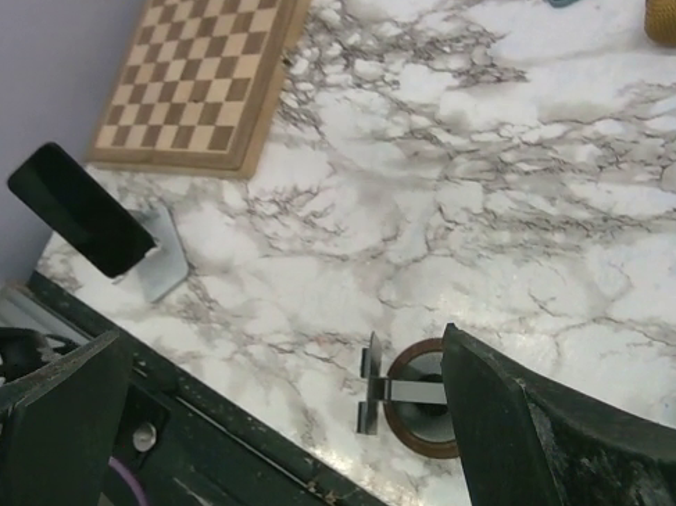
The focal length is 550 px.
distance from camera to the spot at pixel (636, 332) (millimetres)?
Roughly 390mm.
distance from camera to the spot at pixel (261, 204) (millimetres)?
Roughly 585mm.
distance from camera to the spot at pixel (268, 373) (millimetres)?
Roughly 513mm.
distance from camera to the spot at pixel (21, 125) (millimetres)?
Roughly 709mm.
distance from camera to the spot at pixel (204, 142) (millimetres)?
Roughly 620mm.
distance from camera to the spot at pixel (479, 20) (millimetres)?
Roughly 535mm.
